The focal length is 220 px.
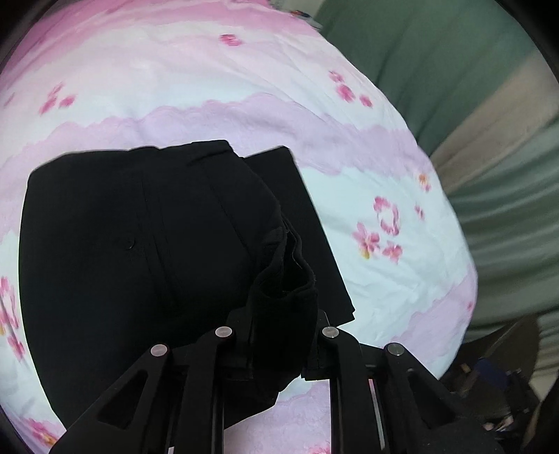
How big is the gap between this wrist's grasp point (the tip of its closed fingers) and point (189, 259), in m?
0.068

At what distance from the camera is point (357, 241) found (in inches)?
10.94

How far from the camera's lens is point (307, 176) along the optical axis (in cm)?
27.3

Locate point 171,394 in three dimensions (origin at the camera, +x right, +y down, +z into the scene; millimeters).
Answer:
(-36, 53, 52)

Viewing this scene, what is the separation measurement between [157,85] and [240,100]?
13.1cm

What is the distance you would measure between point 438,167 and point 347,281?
1.123 meters

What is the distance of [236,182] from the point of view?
181 millimetres

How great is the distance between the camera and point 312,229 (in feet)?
0.822

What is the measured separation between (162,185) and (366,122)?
1.326 feet

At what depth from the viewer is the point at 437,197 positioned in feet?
1.291

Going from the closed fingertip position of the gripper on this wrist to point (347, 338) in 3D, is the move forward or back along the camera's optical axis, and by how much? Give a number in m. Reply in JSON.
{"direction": "back", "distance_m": 0.059}

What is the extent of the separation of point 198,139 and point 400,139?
0.433 m

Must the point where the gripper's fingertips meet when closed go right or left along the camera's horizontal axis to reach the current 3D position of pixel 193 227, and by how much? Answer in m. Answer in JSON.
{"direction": "left", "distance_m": 0.065}

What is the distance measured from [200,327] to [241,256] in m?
0.062

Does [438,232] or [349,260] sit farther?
[438,232]

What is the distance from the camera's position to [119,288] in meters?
0.128

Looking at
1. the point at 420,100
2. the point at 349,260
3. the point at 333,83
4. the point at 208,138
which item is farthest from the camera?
the point at 420,100

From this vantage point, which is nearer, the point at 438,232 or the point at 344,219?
the point at 344,219

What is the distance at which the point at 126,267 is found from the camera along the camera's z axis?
136mm

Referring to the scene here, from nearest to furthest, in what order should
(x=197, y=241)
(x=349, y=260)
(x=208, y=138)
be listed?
(x=197, y=241)
(x=208, y=138)
(x=349, y=260)

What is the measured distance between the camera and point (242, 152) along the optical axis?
24.8cm

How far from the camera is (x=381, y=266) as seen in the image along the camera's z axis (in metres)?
0.284

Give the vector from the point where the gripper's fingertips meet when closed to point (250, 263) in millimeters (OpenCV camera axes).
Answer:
(-20, -15, 34)

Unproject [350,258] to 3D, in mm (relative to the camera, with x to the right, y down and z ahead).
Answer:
(97, 28, 267)

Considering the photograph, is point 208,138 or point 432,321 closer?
point 208,138

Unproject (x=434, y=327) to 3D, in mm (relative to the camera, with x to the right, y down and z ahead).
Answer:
(299, 169, 296)

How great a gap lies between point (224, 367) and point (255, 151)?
0.245 meters
